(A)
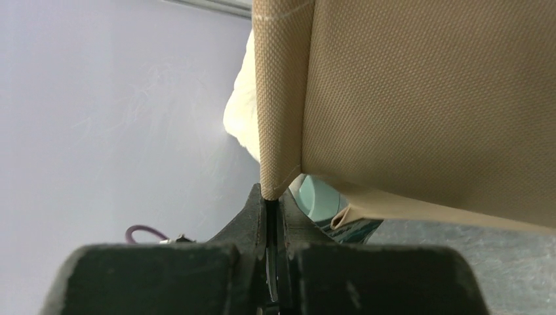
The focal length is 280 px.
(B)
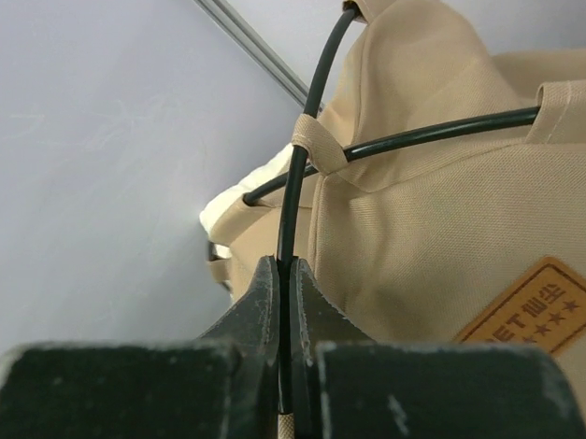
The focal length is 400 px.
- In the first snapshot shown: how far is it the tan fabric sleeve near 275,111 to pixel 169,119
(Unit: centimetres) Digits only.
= 66.7
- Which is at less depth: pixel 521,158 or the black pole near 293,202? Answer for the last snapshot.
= black pole near 293,202
